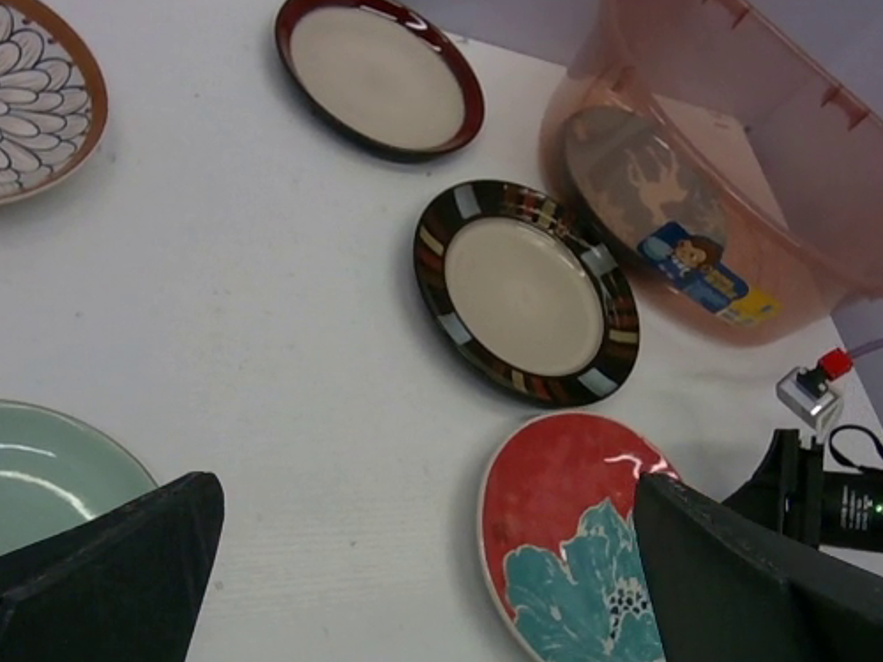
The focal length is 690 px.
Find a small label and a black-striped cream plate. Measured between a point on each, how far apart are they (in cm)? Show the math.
Small label: at (686, 258), depth ≈ 60.9 cm
Black-striped cream plate: at (525, 290), depth ≈ 59.8 cm
Offset across the image ≈ 14.7 cm
Depth offset = 60.9 - 59.8 = 1.1 cm
Distance = sqrt(offset across the image^2 + depth offset^2) = sqrt(14.7^2 + 1.1^2) = 14.7 cm
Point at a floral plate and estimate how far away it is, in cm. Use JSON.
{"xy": [564, 572], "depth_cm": 48.4}
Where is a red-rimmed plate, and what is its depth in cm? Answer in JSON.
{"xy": [375, 69], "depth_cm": 63.0}
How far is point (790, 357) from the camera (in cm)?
74.9
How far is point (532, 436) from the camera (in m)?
0.51
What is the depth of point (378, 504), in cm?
45.8
